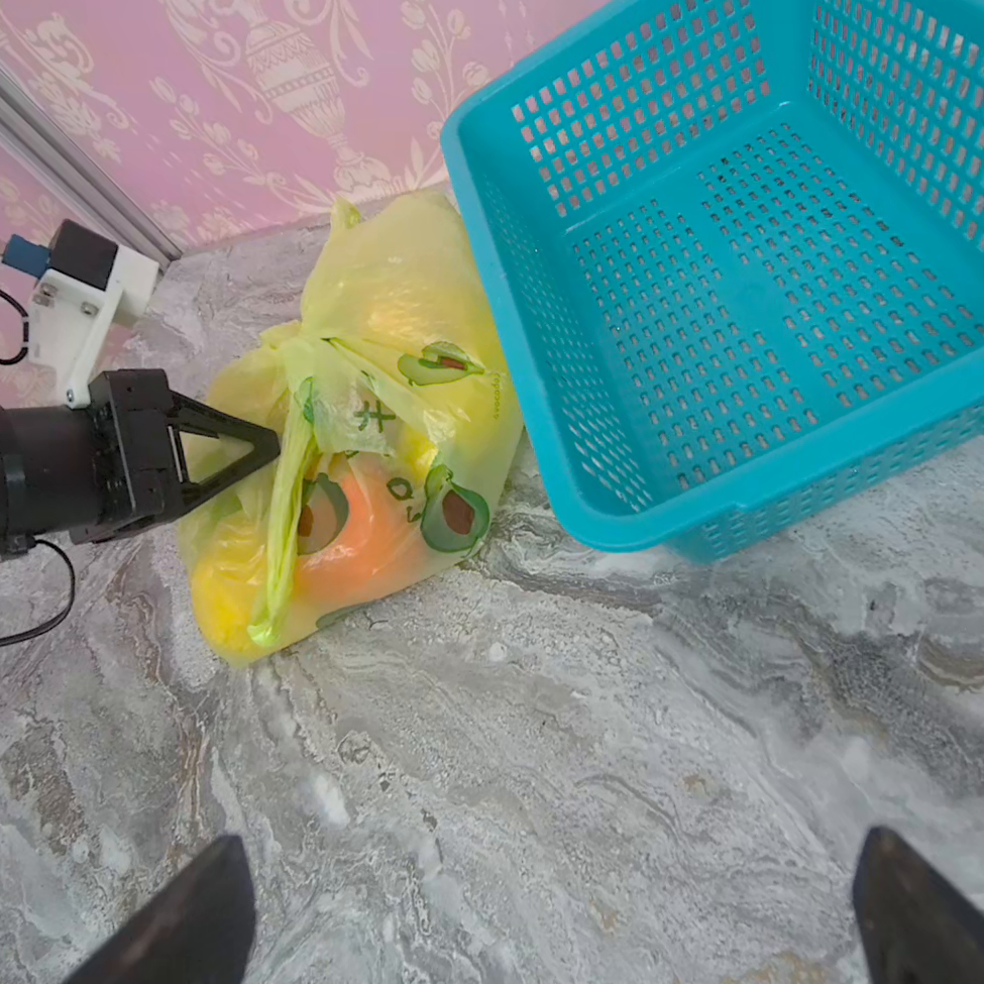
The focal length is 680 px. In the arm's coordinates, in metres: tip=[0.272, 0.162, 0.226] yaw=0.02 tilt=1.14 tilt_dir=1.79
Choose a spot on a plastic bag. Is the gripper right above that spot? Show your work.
Plastic bag: at (400, 300)
Where the gripper would land: (768, 954)
Gap right in the image ≈ -0.138 m
Gap up in the image ≈ 0.304 m
Image right, in the arm's axes = (cos(yaw), sin(yaw)) = (cos(0.02), sin(0.02)) = (1.000, 0.020)
Image up, in the arm's axes = (-sin(yaw), cos(yaw)) = (-0.020, 1.000)
Move = gap right × image right + gap up × image up = -0.138 × (1.000, 0.020) + 0.304 × (-0.020, 1.000) = (-0.144, 0.301) m
New position = tip + move = (0.272, 0.162) + (-0.144, 0.301) = (0.128, 0.463) m
Distance to move = √((-0.144)² + 0.301²) = 0.334 m
Lined up (within 0.02 m)? 0.334 ≥ 0.02, so no
